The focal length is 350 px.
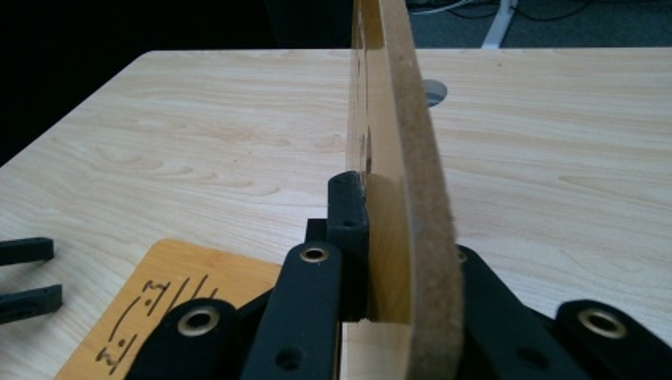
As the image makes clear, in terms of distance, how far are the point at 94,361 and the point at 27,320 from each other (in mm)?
104

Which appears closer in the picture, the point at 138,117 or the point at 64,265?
the point at 64,265

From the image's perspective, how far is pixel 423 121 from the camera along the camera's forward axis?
6.2 cm

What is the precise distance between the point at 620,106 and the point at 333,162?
0.241 metres

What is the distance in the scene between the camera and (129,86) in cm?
55.5

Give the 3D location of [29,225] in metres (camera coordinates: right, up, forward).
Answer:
(-0.343, -0.040, 0.383)

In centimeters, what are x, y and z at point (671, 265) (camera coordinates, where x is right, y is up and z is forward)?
(19.3, -4.4, 19.8)

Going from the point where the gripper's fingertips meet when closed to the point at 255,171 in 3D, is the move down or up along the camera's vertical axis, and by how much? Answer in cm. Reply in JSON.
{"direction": "up", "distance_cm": 2.4}

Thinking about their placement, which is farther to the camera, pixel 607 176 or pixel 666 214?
pixel 607 176

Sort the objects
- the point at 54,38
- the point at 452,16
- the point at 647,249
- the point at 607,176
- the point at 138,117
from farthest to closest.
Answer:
1. the point at 452,16
2. the point at 54,38
3. the point at 138,117
4. the point at 607,176
5. the point at 647,249

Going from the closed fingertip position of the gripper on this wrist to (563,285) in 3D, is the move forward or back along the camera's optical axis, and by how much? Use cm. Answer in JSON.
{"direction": "forward", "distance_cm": 9.3}

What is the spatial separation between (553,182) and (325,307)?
0.820 ft

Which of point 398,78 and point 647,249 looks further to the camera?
point 647,249

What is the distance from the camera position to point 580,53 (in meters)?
0.331

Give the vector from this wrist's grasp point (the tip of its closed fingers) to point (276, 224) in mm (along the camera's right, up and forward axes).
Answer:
(-59, -23, 180)

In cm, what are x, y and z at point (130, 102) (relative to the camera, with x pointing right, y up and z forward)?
(-30.9, 13.2, 51.7)

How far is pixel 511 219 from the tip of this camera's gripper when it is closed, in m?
0.172

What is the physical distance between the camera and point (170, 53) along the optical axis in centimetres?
60.0

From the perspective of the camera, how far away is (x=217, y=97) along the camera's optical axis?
457mm

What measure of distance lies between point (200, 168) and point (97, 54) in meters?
0.707

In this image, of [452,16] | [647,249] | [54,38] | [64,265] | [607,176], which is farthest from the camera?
[452,16]

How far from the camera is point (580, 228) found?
0.735 feet

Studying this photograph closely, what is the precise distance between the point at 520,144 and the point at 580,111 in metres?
0.061

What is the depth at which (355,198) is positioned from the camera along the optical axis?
10.4 centimetres

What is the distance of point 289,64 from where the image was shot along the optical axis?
0.465 m

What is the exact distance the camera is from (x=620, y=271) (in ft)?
0.663

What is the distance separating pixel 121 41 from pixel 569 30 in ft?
5.184
